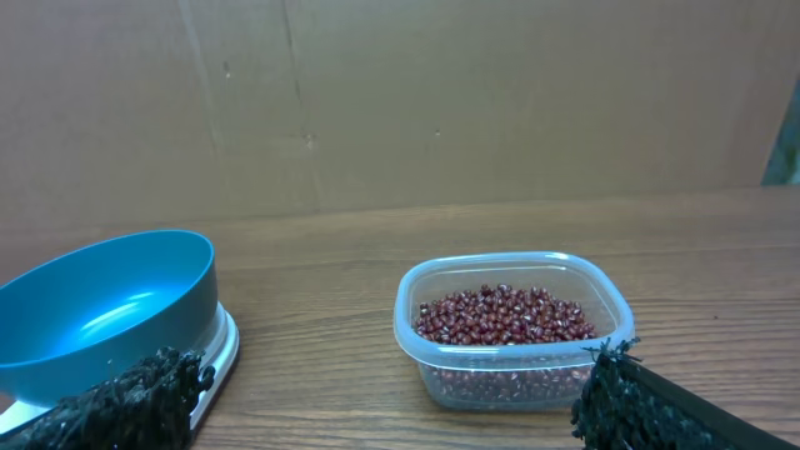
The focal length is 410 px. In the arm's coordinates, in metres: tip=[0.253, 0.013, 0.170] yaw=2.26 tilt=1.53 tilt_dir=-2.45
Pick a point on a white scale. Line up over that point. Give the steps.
White scale: at (220, 354)
Spot straight below the gripper: below the picture
Error right in the picture ≈ -0.165 m
Error up in the picture ≈ 0.184 m
Picture right, in the arm's axes = (cos(yaw), sin(yaw)) = (cos(2.26), sin(2.26)) = (-0.636, 0.772)
Picture up, in the arm's axes = (-sin(yaw), cos(yaw)) = (-0.772, -0.636)
Move = error right × picture right + error up × picture up = -0.165 × (-0.636, 0.772) + 0.184 × (-0.772, -0.636) = (-0.037, -0.244) m
Goal = tip + move = (0.253, 0.013) + (-0.037, -0.244) = (0.216, -0.231) m
Length of the move = √((-0.037)² + (-0.244)²) = 0.247 m
Lined up before the move (within 0.02 m)? 0.247 ≥ 0.02, so no
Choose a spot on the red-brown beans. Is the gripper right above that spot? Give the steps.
Red-brown beans: at (500, 311)
Spot straight below the gripper: below the picture
Error right in the picture ≈ 0.066 m
Error up in the picture ≈ 0.180 m
Picture right, in the arm's axes = (cos(yaw), sin(yaw)) = (cos(2.26), sin(2.26)) = (-0.636, 0.772)
Picture up, in the arm's axes = (-sin(yaw), cos(yaw)) = (-0.772, -0.636)
Move = error right × picture right + error up × picture up = 0.066 × (-0.636, 0.772) + 0.180 × (-0.772, -0.636) = (-0.181, -0.064) m
Goal = tip + move = (0.253, 0.013) + (-0.181, -0.064) = (0.072, -0.051) m
Length of the move = √((-0.181)² + (-0.064)²) = 0.192 m
Lined up (within 0.02 m)? 0.192 ≥ 0.02, so no
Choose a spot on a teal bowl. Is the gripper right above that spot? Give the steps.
Teal bowl: at (106, 306)
Spot straight below the gripper: below the picture
Error right in the picture ≈ -0.282 m
Error up in the picture ≈ 0.224 m
Picture right, in the arm's axes = (cos(yaw), sin(yaw)) = (cos(2.26), sin(2.26)) = (-0.636, 0.772)
Picture up, in the arm's axes = (-sin(yaw), cos(yaw)) = (-0.772, -0.636)
Move = error right × picture right + error up × picture up = -0.282 × (-0.636, 0.772) + 0.224 × (-0.772, -0.636) = (0.006, -0.360) m
Goal = tip + move = (0.253, 0.013) + (0.006, -0.360) = (0.259, -0.347) m
Length of the move = √(0.006² + (-0.360)²) = 0.360 m
Lined up (within 0.02 m)? 0.360 ≥ 0.02, so no
